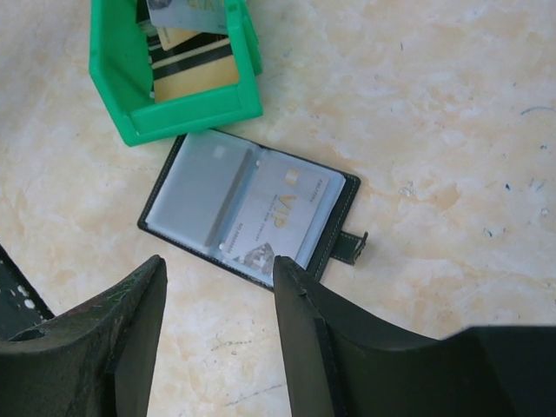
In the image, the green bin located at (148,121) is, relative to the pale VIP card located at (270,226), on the left.
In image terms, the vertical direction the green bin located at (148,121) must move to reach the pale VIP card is down.
